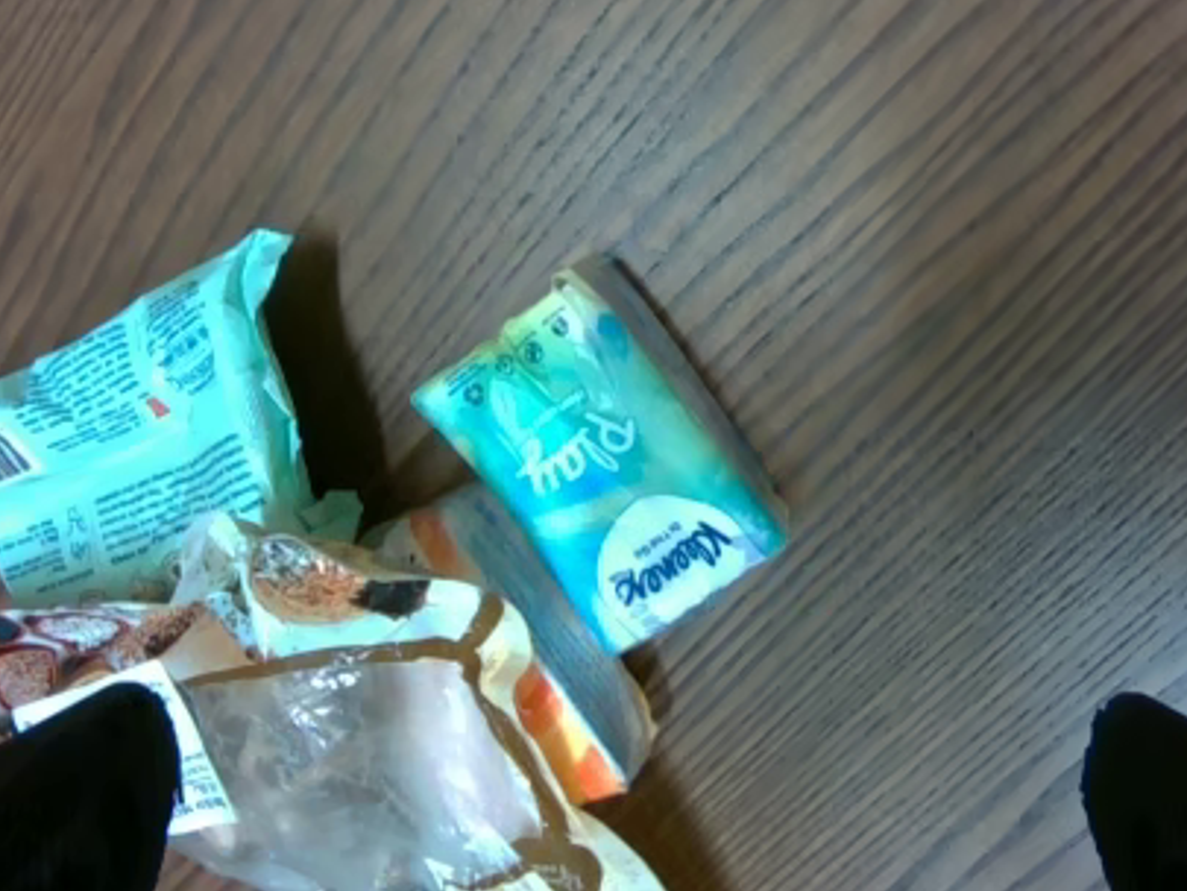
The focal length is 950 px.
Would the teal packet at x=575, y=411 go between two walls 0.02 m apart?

no

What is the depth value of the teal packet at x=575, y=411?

The camera is 0.197 m from the teal packet at x=575, y=411.

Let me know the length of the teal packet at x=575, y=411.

0.071 m end to end.

